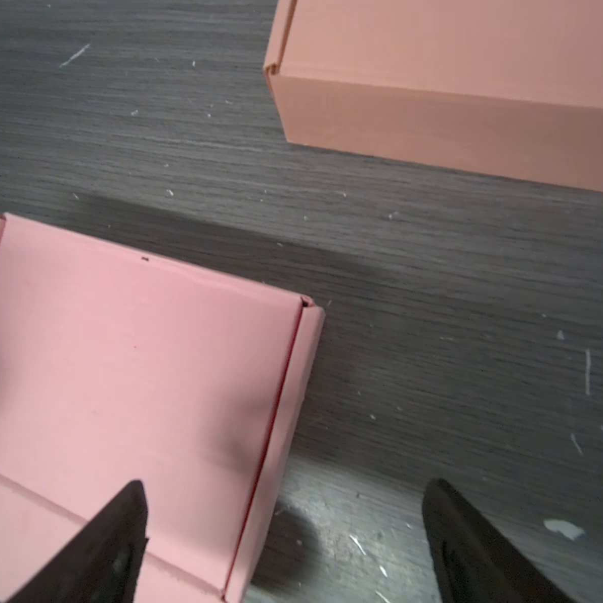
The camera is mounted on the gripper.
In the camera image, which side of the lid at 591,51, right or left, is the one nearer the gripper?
left
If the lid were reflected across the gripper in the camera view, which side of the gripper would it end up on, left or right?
left
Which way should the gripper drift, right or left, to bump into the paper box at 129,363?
left
